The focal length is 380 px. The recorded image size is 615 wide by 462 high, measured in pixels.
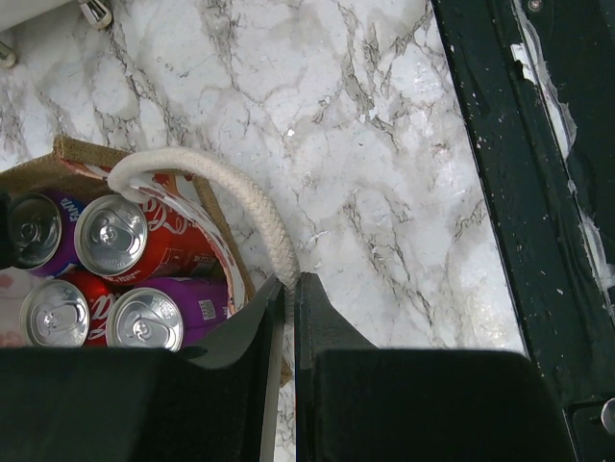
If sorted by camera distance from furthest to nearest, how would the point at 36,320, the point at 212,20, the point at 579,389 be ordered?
the point at 212,20
the point at 579,389
the point at 36,320

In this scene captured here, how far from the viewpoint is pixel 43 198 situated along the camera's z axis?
25.5 centimetres

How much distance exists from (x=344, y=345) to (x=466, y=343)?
0.265 m

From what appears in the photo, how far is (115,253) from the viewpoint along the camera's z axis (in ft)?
0.802

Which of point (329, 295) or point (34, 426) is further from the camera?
point (329, 295)

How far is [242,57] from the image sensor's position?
1.216 feet

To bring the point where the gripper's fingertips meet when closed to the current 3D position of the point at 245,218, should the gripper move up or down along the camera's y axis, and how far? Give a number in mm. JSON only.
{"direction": "up", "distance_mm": 34}

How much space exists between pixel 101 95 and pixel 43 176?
0.202 meters

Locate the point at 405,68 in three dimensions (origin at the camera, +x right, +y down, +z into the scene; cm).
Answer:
(8.6, -15.1, 33.9)

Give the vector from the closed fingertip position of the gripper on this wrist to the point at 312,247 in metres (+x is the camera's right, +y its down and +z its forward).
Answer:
(0.009, -0.008, 0.189)

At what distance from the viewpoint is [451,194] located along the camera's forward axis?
32.1 cm

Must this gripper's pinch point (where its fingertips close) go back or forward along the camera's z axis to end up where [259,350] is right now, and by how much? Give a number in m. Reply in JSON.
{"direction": "back", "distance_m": 0.074}

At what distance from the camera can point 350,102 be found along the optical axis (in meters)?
0.346

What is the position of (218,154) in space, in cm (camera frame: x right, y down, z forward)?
(-9.0, -7.9, 36.5)

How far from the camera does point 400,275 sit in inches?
12.67

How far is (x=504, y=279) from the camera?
0.306 meters

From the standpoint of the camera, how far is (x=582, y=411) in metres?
0.287

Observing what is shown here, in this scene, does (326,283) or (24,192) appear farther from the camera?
(326,283)

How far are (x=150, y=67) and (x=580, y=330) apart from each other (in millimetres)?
464

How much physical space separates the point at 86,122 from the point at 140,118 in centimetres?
6.5

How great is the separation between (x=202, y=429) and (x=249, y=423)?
0.018 metres

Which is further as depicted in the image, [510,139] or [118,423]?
[510,139]

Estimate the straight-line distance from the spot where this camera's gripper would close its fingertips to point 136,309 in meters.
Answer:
0.141

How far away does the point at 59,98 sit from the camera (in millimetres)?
408

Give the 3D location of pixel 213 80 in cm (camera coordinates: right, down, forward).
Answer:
(-9.7, -15.5, 37.4)

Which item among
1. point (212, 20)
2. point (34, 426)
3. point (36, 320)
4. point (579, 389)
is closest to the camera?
point (34, 426)

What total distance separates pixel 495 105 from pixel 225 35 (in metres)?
0.267
